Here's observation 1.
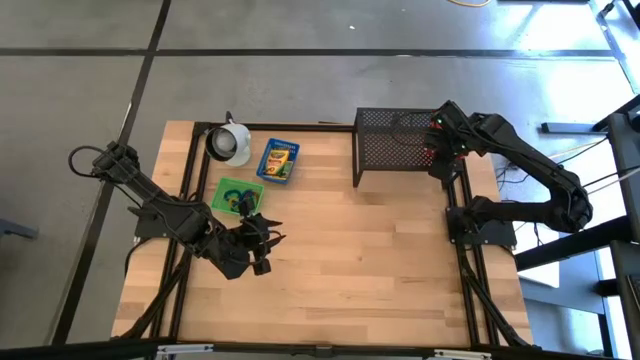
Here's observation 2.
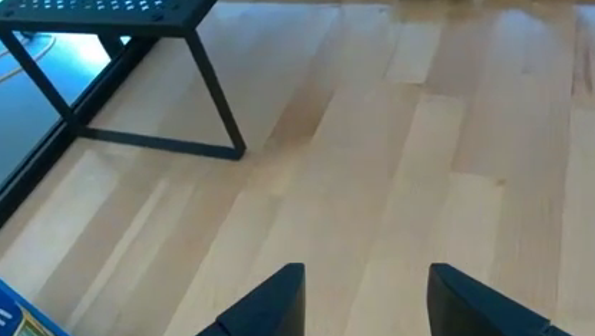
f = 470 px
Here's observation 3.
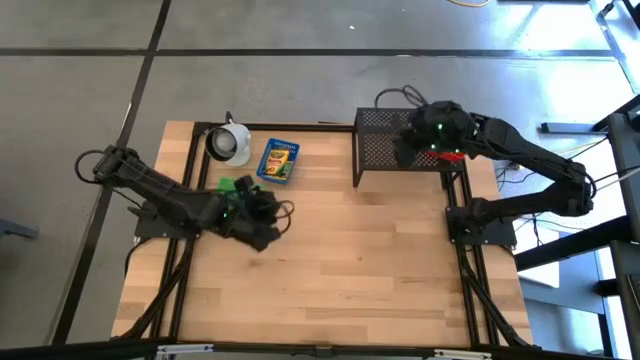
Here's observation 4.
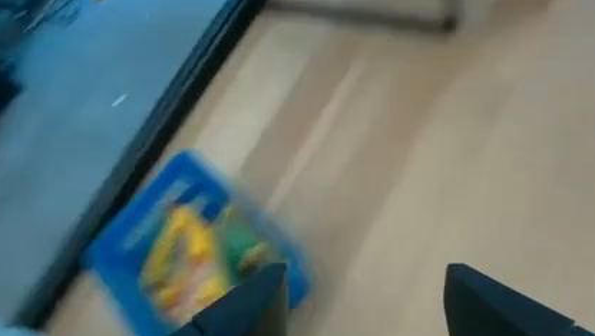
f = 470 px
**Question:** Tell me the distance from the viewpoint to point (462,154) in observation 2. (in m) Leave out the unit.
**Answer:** 0.419

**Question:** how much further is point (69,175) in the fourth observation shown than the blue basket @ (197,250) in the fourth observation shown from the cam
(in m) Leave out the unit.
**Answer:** 1.647

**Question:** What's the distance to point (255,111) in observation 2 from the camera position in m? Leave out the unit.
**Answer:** 0.525

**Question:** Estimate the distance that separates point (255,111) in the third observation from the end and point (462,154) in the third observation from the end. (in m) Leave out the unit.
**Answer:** 0.229

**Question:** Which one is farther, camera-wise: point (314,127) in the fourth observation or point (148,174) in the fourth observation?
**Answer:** point (148,174) in the fourth observation

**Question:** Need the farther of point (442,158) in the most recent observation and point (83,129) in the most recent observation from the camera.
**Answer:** point (83,129) in the most recent observation

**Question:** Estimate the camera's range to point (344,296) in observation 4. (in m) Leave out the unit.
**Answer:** 0.313

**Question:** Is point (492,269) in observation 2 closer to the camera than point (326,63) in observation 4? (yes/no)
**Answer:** yes

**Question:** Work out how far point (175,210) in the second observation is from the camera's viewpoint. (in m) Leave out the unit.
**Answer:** 0.454

